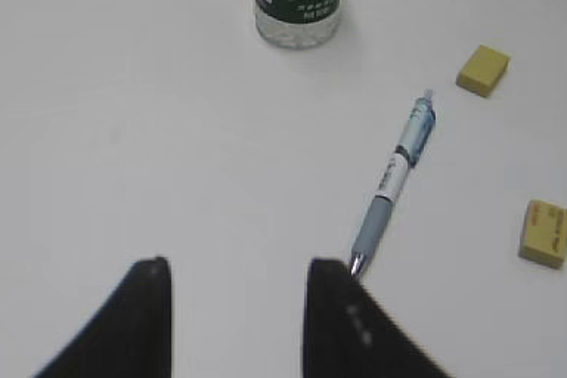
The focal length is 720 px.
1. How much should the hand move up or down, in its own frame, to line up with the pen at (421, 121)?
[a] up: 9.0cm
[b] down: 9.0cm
b
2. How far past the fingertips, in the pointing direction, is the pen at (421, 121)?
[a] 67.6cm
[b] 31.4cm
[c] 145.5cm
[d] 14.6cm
b
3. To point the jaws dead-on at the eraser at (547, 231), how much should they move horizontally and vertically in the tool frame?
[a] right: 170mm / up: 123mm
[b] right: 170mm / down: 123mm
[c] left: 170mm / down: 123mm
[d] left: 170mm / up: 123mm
b
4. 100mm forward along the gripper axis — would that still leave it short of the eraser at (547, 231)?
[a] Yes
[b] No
a
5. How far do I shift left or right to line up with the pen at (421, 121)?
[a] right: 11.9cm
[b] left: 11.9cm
a
